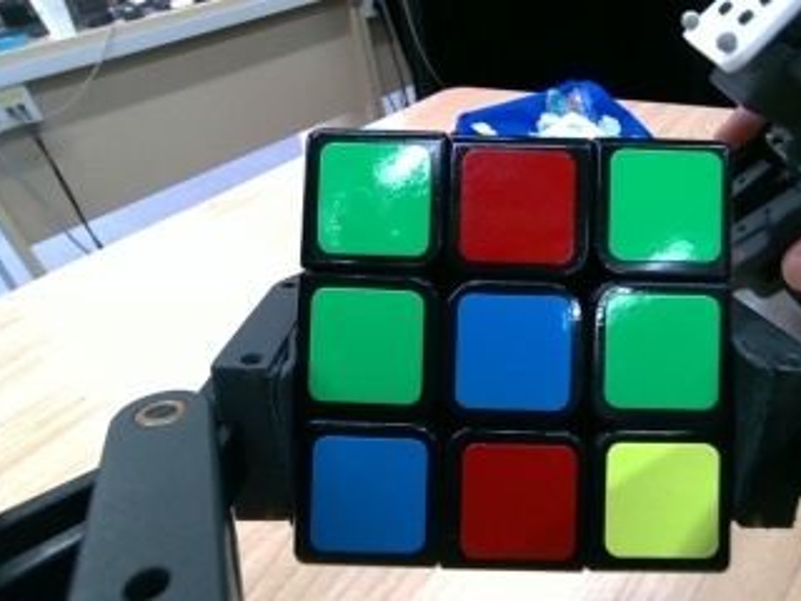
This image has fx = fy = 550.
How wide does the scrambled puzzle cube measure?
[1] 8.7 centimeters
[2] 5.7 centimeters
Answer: [2] 5.7 centimeters
